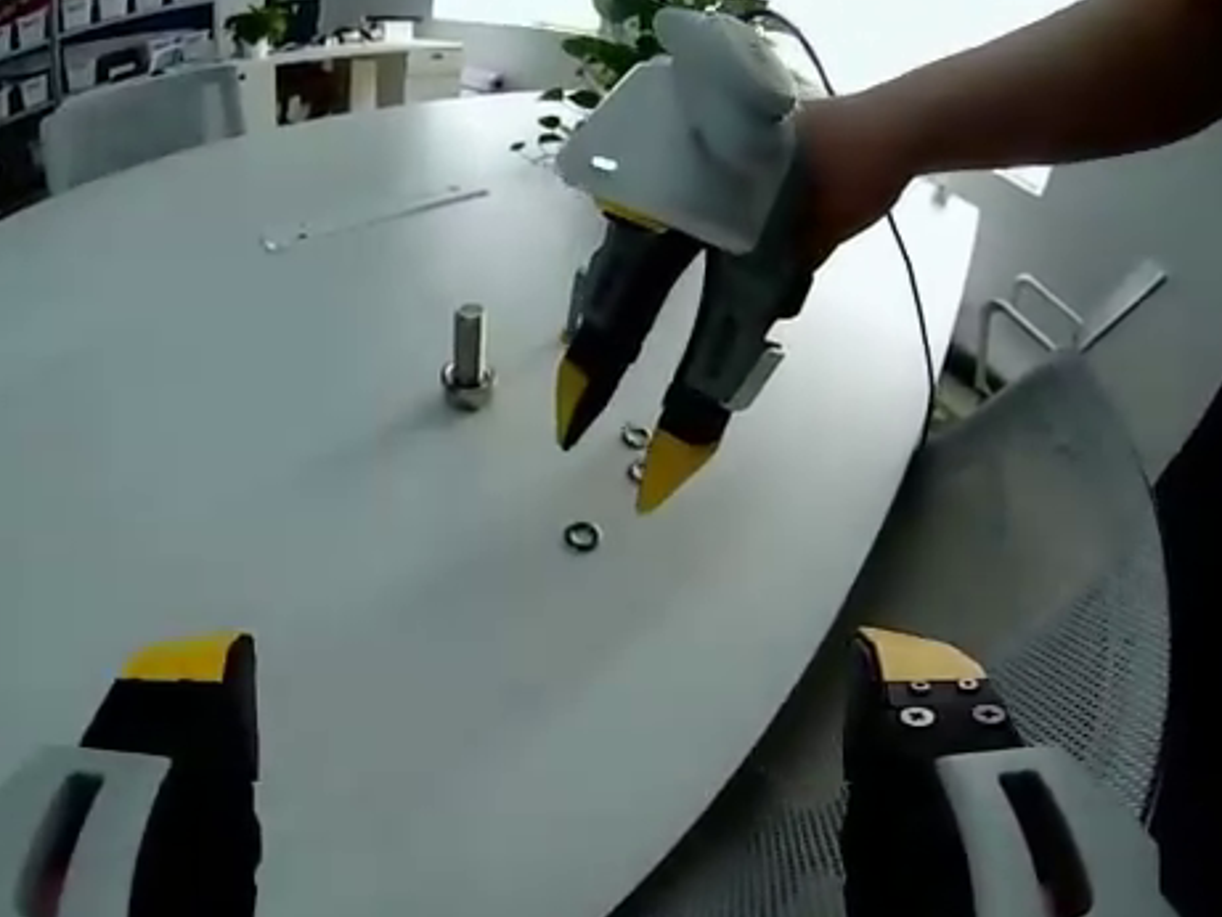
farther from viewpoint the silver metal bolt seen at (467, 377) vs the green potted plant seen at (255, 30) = The green potted plant
